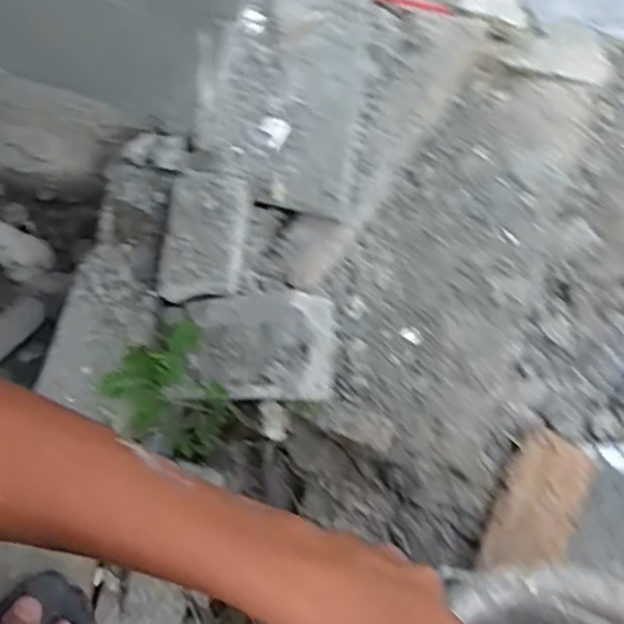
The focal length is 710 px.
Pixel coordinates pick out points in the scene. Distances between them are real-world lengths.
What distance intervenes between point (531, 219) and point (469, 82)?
16.4 centimetres

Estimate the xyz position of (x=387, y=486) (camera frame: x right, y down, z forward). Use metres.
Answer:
(0.066, 0.160, 0.706)

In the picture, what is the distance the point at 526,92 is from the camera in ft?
2.492

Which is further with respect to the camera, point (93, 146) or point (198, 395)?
point (93, 146)

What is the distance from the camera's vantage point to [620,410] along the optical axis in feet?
2.425

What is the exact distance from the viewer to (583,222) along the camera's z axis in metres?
0.715

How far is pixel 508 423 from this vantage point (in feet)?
2.318

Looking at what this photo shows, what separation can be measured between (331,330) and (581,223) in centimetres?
25.7

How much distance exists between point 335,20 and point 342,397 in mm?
395

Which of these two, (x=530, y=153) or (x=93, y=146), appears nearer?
(x=530, y=153)

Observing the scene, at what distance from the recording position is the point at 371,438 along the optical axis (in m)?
0.694

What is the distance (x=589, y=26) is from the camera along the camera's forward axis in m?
0.776

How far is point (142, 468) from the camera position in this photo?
329 mm

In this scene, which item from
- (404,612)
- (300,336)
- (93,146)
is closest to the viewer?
(404,612)

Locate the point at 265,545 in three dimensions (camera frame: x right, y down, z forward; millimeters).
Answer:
(-23, 106, 340)

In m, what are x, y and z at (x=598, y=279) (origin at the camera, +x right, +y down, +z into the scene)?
(0.268, -0.035, 0.729)

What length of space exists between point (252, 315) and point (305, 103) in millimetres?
230

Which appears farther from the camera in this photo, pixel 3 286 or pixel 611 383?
pixel 3 286

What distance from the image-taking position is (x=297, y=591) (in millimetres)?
342

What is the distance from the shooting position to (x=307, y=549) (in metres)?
0.348

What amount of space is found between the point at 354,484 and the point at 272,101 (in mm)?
398

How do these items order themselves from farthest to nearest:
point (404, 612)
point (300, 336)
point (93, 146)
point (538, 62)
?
point (93, 146) > point (538, 62) > point (300, 336) > point (404, 612)

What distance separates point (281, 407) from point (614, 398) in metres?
0.317
